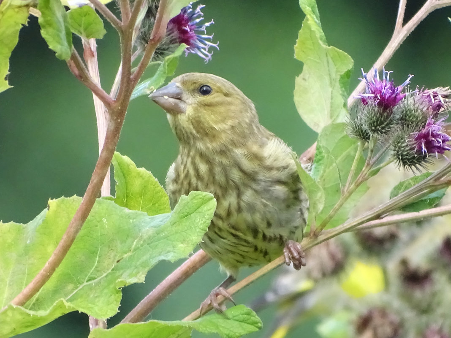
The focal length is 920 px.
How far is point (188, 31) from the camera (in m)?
0.354
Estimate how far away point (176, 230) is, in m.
0.290
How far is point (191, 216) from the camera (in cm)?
29.0
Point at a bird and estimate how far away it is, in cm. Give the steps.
Location: (234, 175)
Opposite edges: (191, 72), (270, 260)
Span in the image = sqrt((270 - 191)^2 + (260 - 72)^2) = 204 px
Actual span ≈ 9.6 cm
Depth = focal length * actual span / span in the image = 920 * 9.6 / 204 = 43.3 cm
